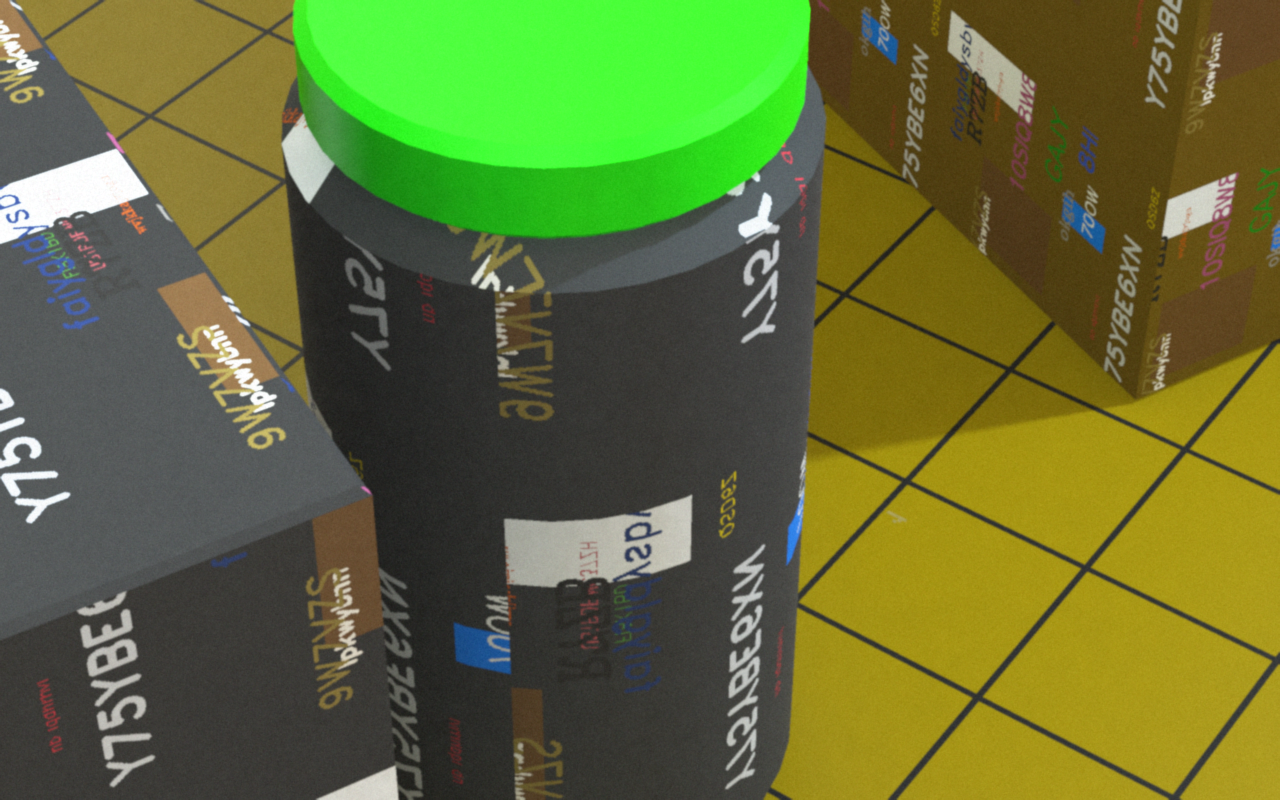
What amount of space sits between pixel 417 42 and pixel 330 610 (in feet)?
0.504

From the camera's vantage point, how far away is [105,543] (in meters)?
0.222

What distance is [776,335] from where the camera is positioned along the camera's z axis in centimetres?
39.3

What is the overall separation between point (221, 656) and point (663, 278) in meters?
0.149

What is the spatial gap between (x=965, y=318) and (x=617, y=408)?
0.191m

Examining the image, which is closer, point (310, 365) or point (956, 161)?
point (310, 365)

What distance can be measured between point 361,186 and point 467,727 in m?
0.094

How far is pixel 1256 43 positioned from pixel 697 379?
0.521 feet

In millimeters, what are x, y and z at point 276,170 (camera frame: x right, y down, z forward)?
(-75, -47, 593)

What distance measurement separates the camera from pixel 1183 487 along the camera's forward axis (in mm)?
526

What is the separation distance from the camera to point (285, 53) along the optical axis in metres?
0.623

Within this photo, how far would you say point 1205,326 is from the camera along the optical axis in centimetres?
53.9

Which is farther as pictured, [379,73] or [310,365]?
[310,365]

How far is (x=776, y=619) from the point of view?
43.8cm

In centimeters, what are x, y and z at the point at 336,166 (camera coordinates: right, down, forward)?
(-4.0, -3.1, 37.9)

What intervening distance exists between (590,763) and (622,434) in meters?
0.067

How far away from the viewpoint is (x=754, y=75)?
0.368 meters

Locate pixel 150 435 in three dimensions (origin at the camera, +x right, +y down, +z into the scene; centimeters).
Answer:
(-3.9, 0.3, 23.1)

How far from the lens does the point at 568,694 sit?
0.420m

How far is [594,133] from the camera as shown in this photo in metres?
0.359

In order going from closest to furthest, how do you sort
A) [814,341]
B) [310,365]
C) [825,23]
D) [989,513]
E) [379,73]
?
[379,73], [310,365], [989,513], [814,341], [825,23]

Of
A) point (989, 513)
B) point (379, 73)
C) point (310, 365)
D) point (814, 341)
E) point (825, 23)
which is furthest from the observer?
point (825, 23)
